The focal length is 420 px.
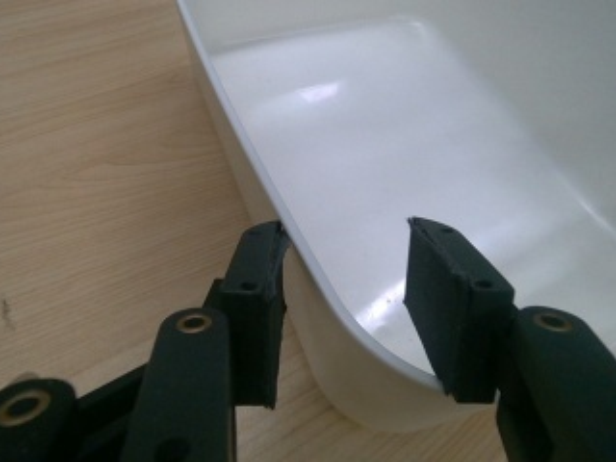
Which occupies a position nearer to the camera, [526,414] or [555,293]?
[526,414]

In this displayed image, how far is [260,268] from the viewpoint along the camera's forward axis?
0.258ft

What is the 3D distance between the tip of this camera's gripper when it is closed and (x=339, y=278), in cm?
8.9

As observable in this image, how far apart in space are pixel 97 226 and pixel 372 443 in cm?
16.0

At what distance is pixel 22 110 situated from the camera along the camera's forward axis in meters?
0.24

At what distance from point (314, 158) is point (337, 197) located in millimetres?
29

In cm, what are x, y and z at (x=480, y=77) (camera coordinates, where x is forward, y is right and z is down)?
(28.3, 11.7, -10.4)

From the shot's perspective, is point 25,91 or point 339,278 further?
point 25,91

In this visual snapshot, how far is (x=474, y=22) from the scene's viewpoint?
282 mm

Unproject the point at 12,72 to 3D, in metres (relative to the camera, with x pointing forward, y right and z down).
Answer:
(0.260, -0.187, -0.101)

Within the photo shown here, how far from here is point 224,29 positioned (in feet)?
0.90

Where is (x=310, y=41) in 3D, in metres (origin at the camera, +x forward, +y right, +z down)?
(0.293, 0.002, -0.133)

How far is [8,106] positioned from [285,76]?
0.550 feet

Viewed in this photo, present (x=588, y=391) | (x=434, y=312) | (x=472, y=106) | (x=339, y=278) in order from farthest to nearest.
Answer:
(x=472, y=106) → (x=339, y=278) → (x=434, y=312) → (x=588, y=391)

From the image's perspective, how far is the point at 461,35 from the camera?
11.40 inches

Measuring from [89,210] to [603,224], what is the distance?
0.27 meters

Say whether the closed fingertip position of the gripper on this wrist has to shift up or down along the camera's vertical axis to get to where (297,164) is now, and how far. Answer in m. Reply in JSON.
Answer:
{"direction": "up", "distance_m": 0.045}

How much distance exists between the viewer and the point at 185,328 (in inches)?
2.63

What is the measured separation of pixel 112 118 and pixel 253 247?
202 mm

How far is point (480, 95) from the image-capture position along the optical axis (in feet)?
0.92

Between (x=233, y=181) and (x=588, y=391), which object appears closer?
(x=588, y=391)

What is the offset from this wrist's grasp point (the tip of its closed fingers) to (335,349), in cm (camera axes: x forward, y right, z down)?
(-1.6, -0.2, 2.0)

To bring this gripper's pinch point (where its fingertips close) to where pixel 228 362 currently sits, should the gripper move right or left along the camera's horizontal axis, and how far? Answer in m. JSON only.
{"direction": "left", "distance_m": 0.020}

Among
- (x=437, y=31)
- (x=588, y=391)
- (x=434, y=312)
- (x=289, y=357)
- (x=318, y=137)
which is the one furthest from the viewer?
(x=437, y=31)

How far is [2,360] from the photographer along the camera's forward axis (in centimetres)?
16.6

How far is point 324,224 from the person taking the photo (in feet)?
0.71
